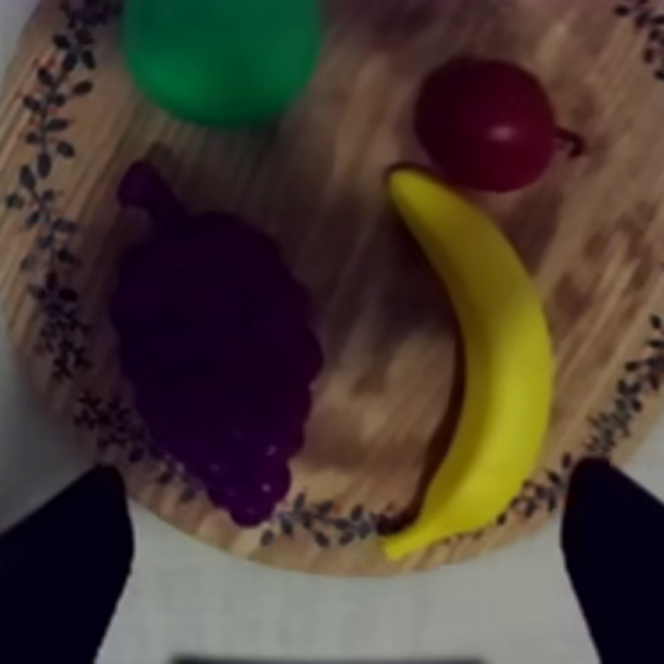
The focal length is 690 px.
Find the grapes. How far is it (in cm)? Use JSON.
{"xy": [212, 354], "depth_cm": 20.7}
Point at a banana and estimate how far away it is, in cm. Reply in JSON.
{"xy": [493, 378], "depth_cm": 24.2}
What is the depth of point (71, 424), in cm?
23.3
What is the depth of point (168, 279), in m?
0.201
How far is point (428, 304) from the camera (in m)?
0.264
